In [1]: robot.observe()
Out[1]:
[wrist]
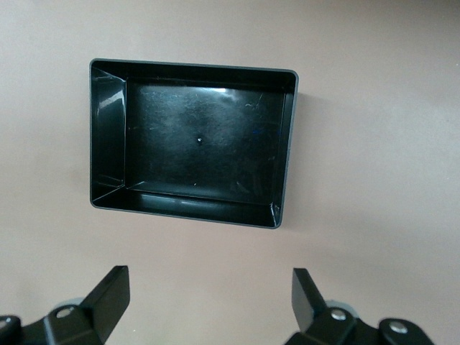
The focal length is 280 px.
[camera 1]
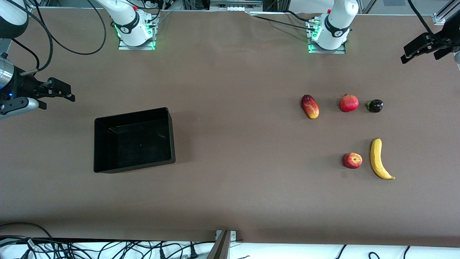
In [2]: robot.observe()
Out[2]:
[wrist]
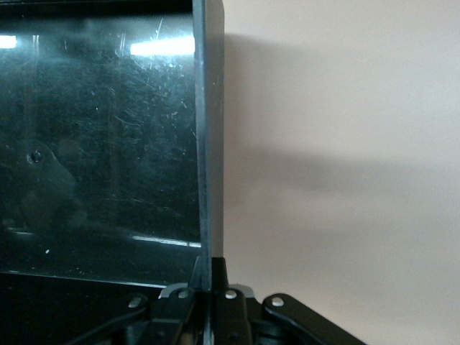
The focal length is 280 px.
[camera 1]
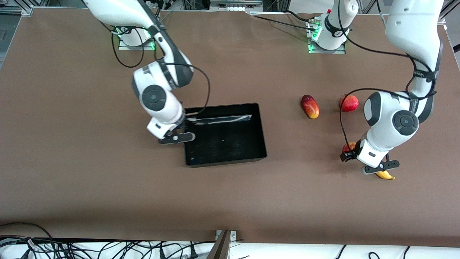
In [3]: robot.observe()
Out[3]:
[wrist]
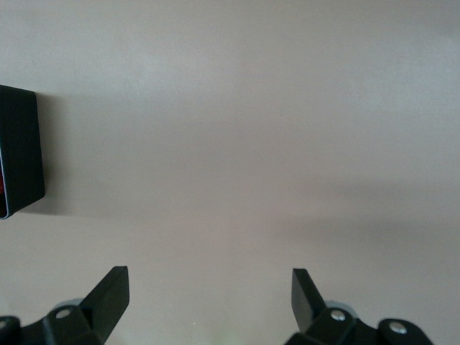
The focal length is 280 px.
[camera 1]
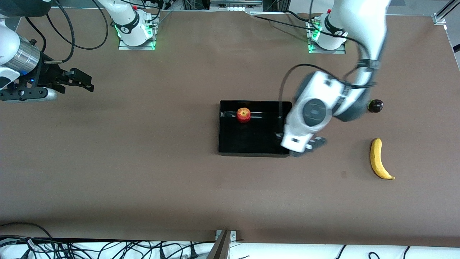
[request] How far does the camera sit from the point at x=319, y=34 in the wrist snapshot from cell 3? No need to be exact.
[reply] Around 49 cm
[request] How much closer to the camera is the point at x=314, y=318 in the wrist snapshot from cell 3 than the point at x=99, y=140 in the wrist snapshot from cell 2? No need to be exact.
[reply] 11 cm
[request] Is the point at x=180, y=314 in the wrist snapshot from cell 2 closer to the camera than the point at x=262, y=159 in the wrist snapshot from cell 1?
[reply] Yes
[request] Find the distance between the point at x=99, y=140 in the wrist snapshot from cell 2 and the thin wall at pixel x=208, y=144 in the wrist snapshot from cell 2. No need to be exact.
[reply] Around 14 cm
